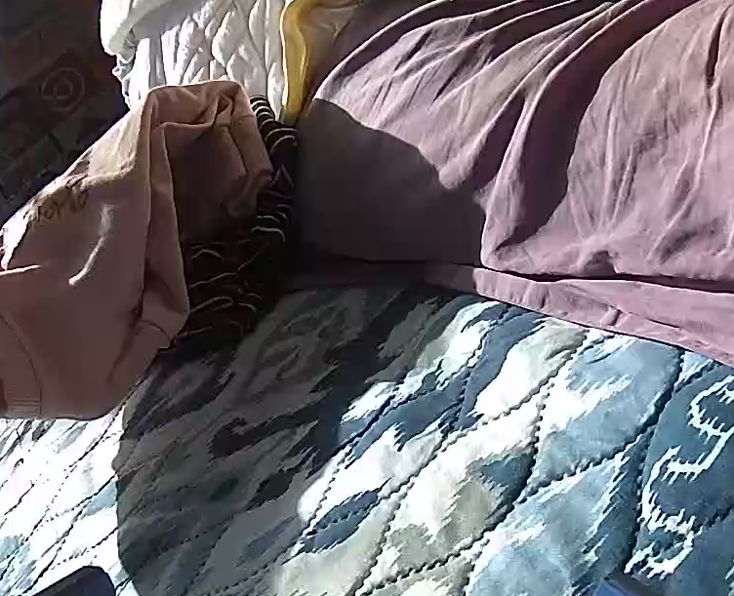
Input: depth from camera for the striped garment located at (247, 260)
Output: 17.0 in
Input: Hey, which is nearer the camera, the blue quilt located at (462, 446) or the point at (419, 57)?
Output: The blue quilt located at (462, 446)
Input: Is distance camera to the point at (311, 12) smaller than 8 in? True or false?
Output: False
